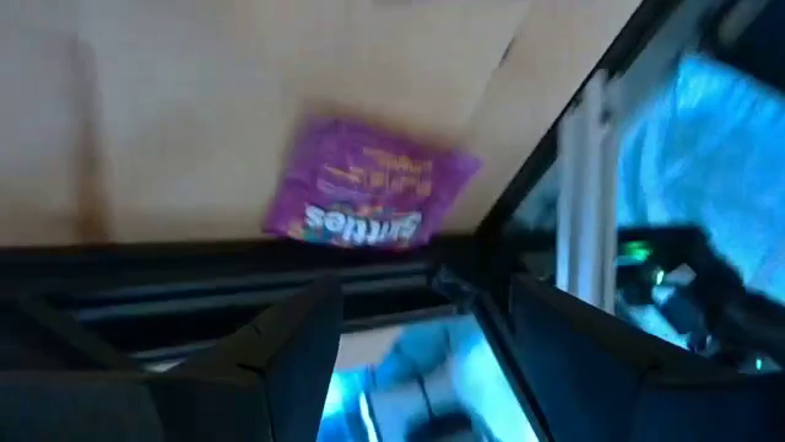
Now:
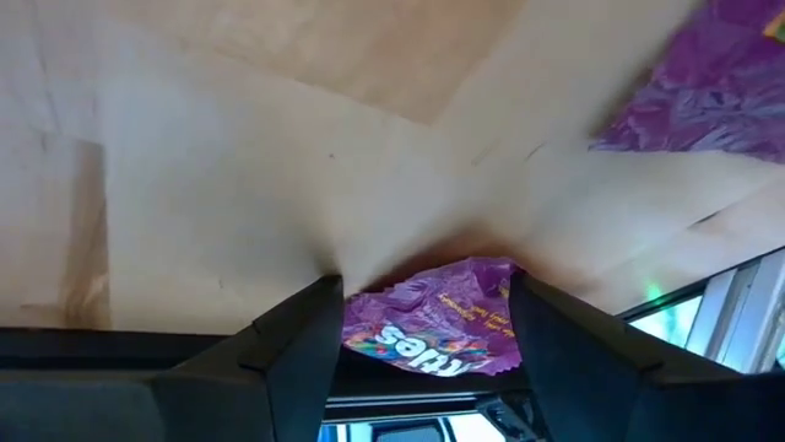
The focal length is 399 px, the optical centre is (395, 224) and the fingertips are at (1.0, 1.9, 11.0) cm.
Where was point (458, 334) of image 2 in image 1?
[358, 195]
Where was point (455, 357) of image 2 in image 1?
[370, 220]
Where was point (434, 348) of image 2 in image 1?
[350, 215]
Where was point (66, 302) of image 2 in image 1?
[79, 205]
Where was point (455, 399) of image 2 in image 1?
[410, 279]
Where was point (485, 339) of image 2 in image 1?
[382, 195]
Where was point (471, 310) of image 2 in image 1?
[353, 171]
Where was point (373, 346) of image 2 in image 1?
[309, 231]
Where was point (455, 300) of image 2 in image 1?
[337, 166]
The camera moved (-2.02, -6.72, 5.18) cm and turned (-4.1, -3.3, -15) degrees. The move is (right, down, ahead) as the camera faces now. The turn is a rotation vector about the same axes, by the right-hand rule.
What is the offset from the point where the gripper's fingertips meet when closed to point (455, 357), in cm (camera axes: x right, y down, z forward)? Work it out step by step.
In image 1: (370, 220)
Lens distortion: small
Without the rotation = (370, 220) rotated by (4.1, 3.3, 15) degrees = (398, 188)
Shift in y = 188 - 357 = -169 px
Pixels from centre = 188 - 224 = -36 px
Depth = (focal length · move down - pixels from centre · move ahead) / shift = (399 · (-6.72) - (-36) · 5.18) / (-169) = (-2681.28 - (-186.48)) / (-169) = -2494.8 / (-169) = 14.8 cm
Right of the camera = (x - centre x) · depth / focal length = (455 - 395) · 14.8 / 399 = 2.2 cm
Down from the camera = (y - centre y) · depth / focal length = (357 - 224) · 14.8 / 399 = 4.9 cm
Offset = (right, down, depth) - fingertips = (2.2, 4.9, 14.8) - (1.0, 1.9, 11.0) = (1.2, 3.0, 3.8) cm
If I closed now, would that point be between the fingertips? no
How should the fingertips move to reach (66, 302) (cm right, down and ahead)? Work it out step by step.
In image 1: (79, 205)
Lens distortion: small
Without the rotation = (79, 205) rotated by (4.1, 3.3, 15) degrees = (129, 102)
Shift in y = 102 - 302 = -200 px
Pixels from centre = 102 - 224 = -122 px
Depth = (focal length · move down - pixels from centre · move ahead) / shift = (399 · (-6.72) - (-122) · 5.18) / (-200) = (-2681.28 - (-631.96)) / (-200) = -2049.32 / (-200) = 10.2 cm
Right of the camera = (x - centre x) · depth / focal length = (66 - 395) · 10.2 / 399 = -8.4 cm
Down from the camera = (y - centre y) · depth / focal length = (302 - 224) · 10.2 / 399 = 2.0 cm
Offset = (right, down, depth) - fingertips = (-8.4, 2.0, 10.2) - (1.0, 1.9, 11.0) = (-9.4, 0.1, -0.8) cm
If I closed now, would that point be between the fingertips? no
